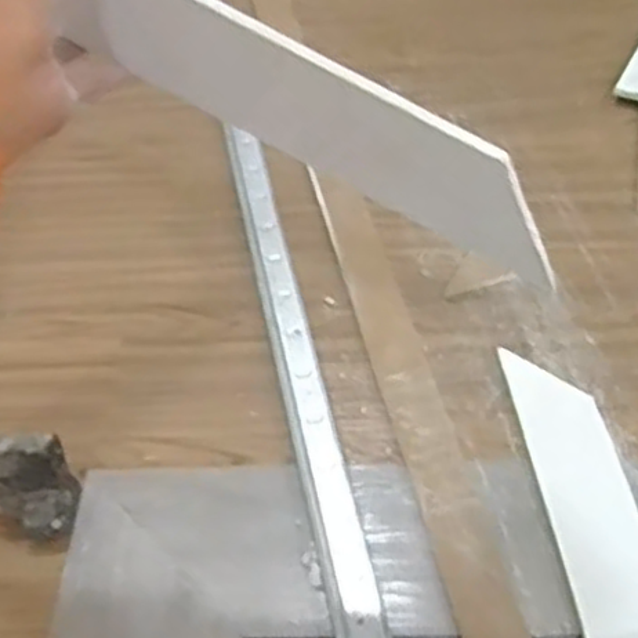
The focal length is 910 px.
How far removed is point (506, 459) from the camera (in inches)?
30.82

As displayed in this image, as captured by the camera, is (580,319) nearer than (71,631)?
No

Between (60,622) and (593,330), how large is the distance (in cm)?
54.4

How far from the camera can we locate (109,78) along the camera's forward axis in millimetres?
545

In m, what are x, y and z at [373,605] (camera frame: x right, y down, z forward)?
(0.042, 0.218, 0.694)

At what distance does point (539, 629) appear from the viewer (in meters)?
0.696

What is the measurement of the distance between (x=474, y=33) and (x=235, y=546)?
2.671ft

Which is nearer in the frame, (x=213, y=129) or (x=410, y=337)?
(x=410, y=337)

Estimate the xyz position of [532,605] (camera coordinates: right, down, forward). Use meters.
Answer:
(0.166, 0.223, 0.706)

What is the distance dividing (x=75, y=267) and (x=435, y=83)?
50.6cm

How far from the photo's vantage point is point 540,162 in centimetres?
105.8

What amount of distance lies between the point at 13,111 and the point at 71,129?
0.807 meters

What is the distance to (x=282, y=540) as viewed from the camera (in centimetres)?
75.4

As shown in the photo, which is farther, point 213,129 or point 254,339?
point 213,129

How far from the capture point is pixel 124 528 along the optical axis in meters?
0.793

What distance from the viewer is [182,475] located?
32.34 inches

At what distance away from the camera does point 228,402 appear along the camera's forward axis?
0.870 m

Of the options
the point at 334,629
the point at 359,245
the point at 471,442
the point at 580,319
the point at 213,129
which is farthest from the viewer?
the point at 213,129

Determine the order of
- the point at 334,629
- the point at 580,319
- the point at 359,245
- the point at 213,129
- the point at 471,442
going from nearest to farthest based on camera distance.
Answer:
the point at 334,629 < the point at 471,442 < the point at 580,319 < the point at 359,245 < the point at 213,129

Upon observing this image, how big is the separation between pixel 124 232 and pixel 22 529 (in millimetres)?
411

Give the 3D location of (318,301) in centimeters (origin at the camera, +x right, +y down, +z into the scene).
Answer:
(-0.1, -1.8, 93.1)

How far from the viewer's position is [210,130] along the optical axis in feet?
3.767

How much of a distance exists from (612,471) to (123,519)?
42.0cm
